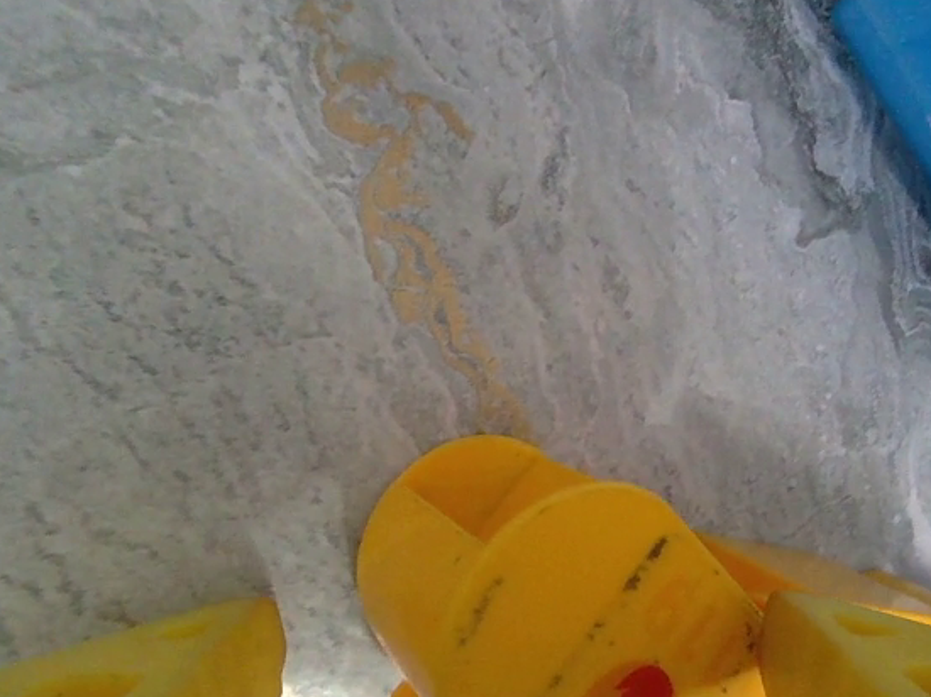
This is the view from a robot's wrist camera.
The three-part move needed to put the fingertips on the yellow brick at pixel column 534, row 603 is 0.1 inches to the right, 0.7 inches up and 0.5 inches back.
